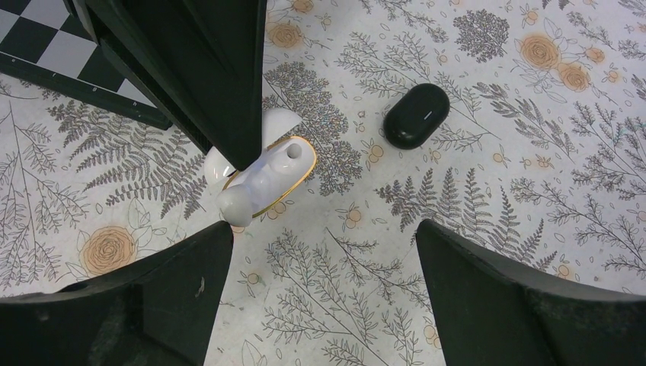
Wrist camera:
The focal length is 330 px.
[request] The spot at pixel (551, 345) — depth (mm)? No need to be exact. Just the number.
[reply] 61
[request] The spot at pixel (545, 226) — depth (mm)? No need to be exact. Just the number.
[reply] 278
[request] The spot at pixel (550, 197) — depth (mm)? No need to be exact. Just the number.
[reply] 285
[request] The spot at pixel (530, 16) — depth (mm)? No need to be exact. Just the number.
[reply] 334
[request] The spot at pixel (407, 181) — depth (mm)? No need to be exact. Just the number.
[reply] 280
